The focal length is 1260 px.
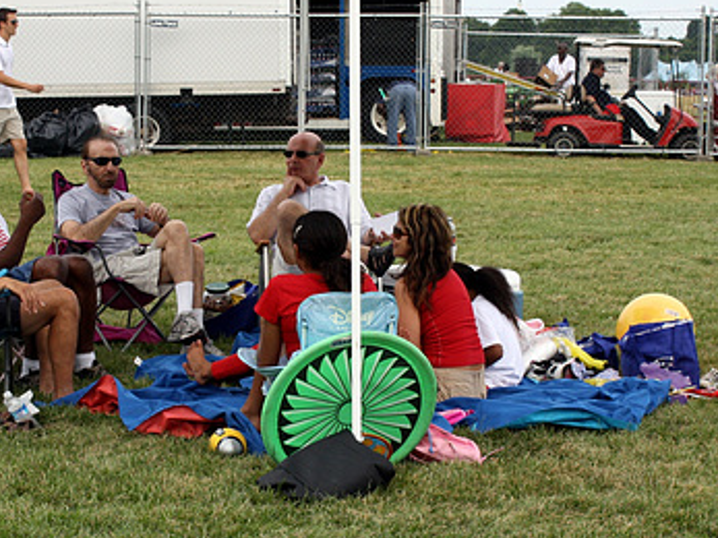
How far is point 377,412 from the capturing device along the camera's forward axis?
4.51 meters

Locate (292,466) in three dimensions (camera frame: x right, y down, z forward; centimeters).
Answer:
(-22, 67, 426)

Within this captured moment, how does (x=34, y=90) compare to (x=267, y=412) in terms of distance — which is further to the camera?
(x=34, y=90)

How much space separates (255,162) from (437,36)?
184 inches

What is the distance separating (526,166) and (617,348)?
35.2 feet

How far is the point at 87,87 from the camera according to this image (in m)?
18.4

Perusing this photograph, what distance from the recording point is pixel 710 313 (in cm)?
765

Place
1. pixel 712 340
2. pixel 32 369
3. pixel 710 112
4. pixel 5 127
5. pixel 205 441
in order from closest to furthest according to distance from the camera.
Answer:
pixel 205 441, pixel 32 369, pixel 712 340, pixel 5 127, pixel 710 112

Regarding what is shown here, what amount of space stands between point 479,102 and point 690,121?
3236 millimetres

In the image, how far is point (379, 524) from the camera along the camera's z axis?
3.94 m

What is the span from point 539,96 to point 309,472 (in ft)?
57.3

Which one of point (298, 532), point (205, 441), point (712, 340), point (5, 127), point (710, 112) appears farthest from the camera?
point (710, 112)

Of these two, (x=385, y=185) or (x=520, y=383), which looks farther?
(x=385, y=185)

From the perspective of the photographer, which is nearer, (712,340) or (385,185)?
(712,340)

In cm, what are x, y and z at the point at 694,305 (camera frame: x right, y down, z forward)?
(206, 22, 789)

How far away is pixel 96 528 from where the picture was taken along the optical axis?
12.8 ft

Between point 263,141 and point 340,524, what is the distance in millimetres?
16584

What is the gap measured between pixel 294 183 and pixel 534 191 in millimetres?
8147

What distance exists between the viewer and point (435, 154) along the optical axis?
60.6 ft

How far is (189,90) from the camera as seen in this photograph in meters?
18.6

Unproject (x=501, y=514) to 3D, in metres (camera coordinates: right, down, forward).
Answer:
(0.46, 0.79, 4.09)

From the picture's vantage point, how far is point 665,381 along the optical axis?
5.60 m

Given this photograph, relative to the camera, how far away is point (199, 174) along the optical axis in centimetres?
1527
